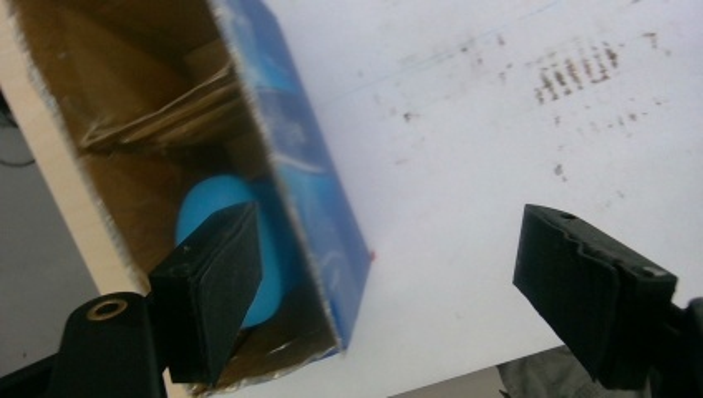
Input: Camera-to-spot at (32, 237) range in cm? Round it.
Output: Around 112 centimeters.
Input: What's the length of the vector from the spot at (468, 196) to the spot at (133, 305) in cm? Round it.
Output: My estimate is 31 centimeters.
Input: What's the as-the-crow-flies distance from the spot at (32, 237) to the spot at (88, 249) in cm? Round it.
Output: roughly 102 centimeters
Input: What is the depth separation between the spot at (133, 305) and the spot at (88, 249), the farther of the two in cm? Round it.
Output: Something like 34 centimeters.
Input: In the actual world, the spot at (496, 228) is how far from the spot at (637, 244) in cm? Round it.
Output: 13 centimeters or so.
Input: I'd like the distance from the camera to the spot at (597, 67). Use cm. Round it.
Output: Roughly 31 centimeters from the viewpoint.
Input: How far is the spot at (496, 228) from where the picture was taken in cm? Round it.
Output: It's 33 centimeters away.
